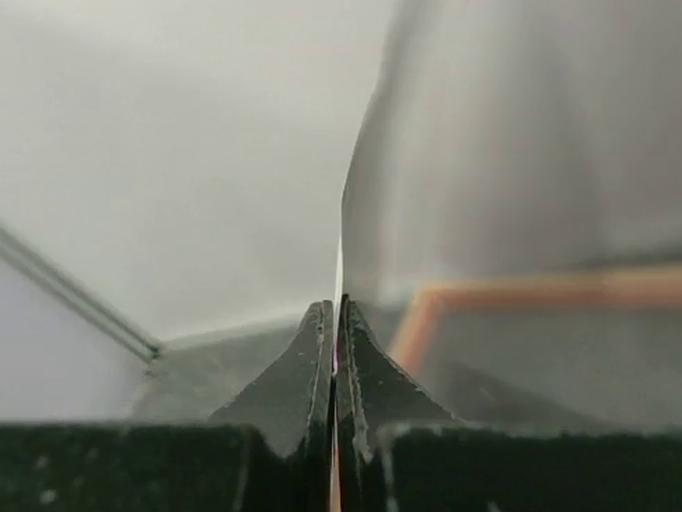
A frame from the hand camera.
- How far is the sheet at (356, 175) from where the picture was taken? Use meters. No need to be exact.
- 0.59 meters.
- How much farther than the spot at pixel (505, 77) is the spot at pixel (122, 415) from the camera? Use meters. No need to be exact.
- 0.42 meters.
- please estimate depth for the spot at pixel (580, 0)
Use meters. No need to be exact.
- 0.41 meters.
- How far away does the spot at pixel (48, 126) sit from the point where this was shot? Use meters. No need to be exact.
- 0.66 meters.
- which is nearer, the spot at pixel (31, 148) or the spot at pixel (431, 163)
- The spot at pixel (431, 163).
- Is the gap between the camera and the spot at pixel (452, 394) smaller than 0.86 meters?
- Yep.
